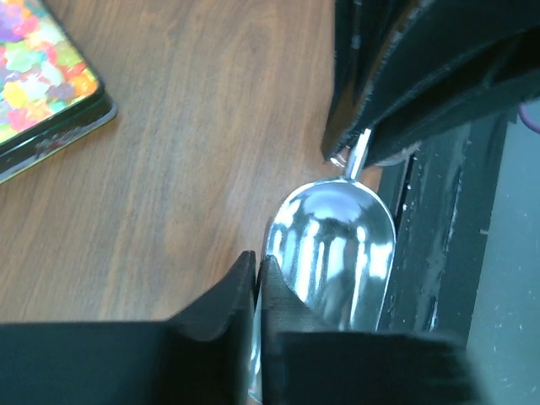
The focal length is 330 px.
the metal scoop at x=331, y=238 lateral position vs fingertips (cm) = 3 to the right
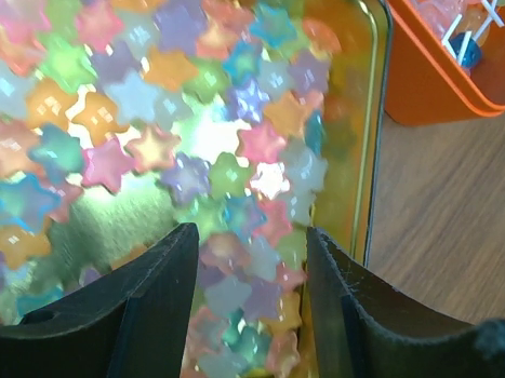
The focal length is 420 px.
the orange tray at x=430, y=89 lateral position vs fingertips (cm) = 8 to the right
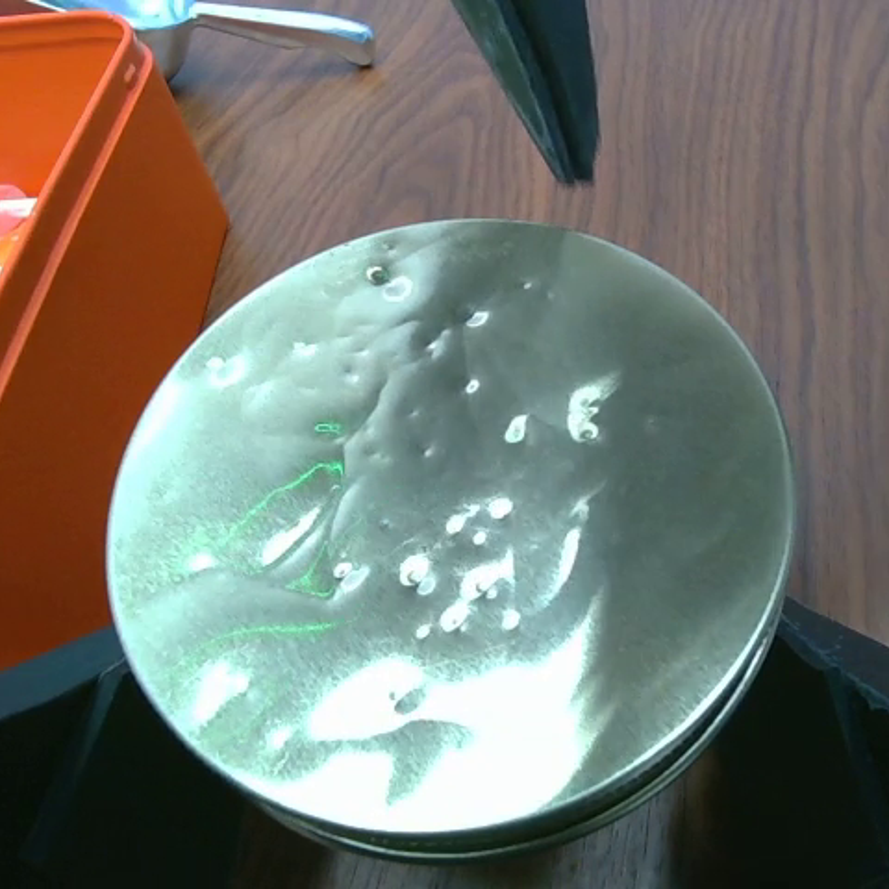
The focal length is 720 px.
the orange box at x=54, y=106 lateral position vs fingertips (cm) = 13 to the left
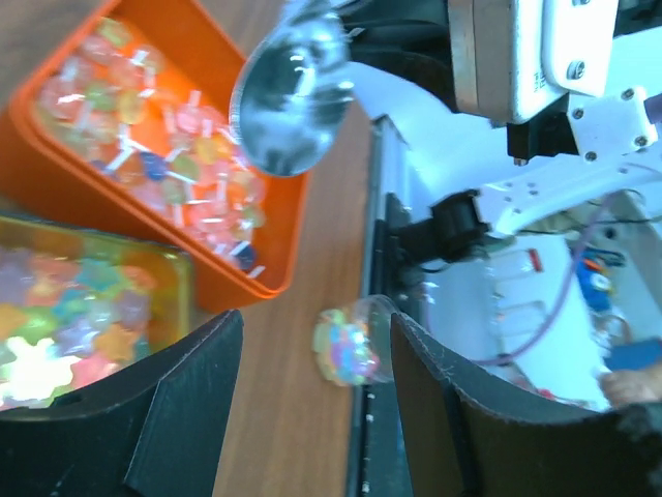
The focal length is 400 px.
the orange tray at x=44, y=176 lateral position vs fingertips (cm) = 13 to the left
